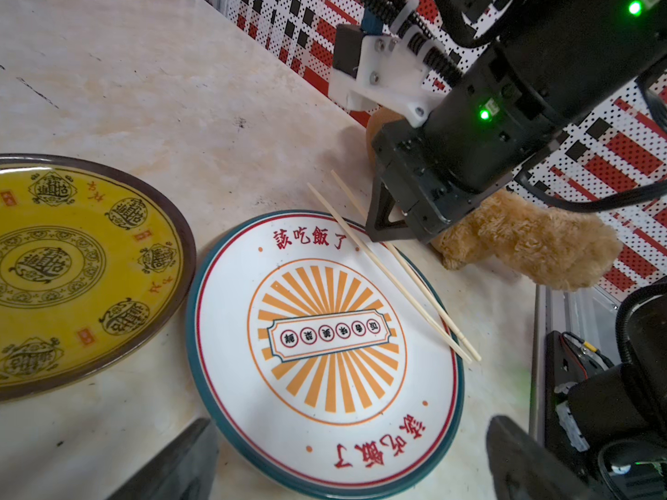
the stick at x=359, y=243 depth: 28.2 cm.
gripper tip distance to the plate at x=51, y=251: 20.3 cm.
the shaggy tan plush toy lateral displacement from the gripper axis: 17.8 cm to the right.
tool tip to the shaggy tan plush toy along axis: 17.5 cm.
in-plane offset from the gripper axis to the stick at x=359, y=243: 0.9 cm to the right and 2.8 cm down.
